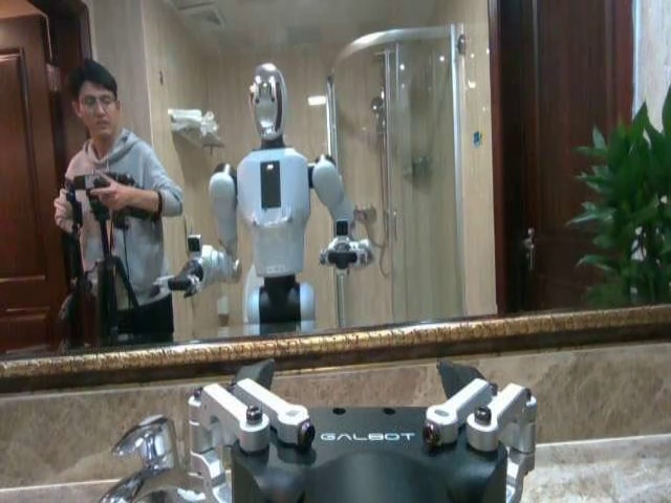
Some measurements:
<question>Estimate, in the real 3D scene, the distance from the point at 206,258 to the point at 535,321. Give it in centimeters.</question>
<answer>94.4 centimeters</answer>
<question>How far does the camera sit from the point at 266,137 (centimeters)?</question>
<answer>123.8 centimeters</answer>
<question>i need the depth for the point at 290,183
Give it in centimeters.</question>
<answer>122.3 centimeters</answer>
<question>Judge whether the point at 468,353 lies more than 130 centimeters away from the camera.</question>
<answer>No</answer>
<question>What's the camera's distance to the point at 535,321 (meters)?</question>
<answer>0.545 meters</answer>
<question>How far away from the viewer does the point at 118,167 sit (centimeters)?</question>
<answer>153.3 centimeters</answer>
